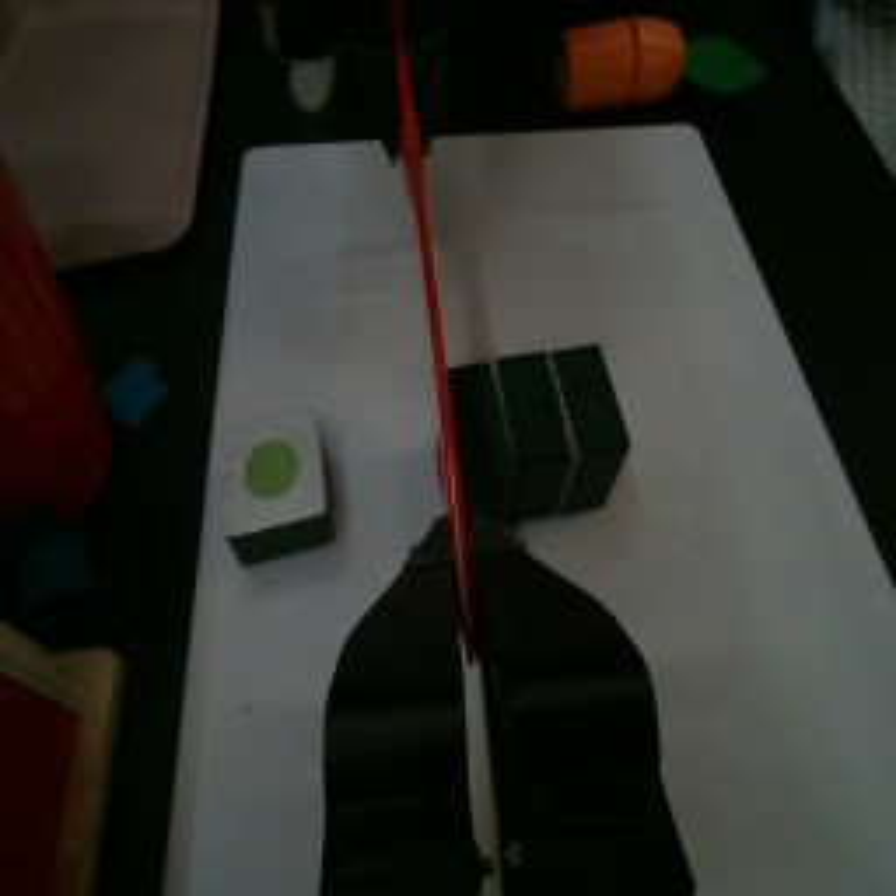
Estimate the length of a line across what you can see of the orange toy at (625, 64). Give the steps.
Real size: about 6.7 cm
Endpoints: (565, 64), (684, 64)
Apparent size = 684 - 565 = 119 px
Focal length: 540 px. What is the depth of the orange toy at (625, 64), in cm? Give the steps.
Depth = focal length * real size / apparent size = 540 * 6.7 / 119 = 30.4 cm
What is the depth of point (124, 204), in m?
0.27
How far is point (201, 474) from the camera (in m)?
0.21
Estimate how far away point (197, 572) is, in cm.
19.4
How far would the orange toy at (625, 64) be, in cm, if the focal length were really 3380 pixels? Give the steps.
Depth = focal length * real size / apparent size = 3380 * 6.7 / 119 = 190.3 cm
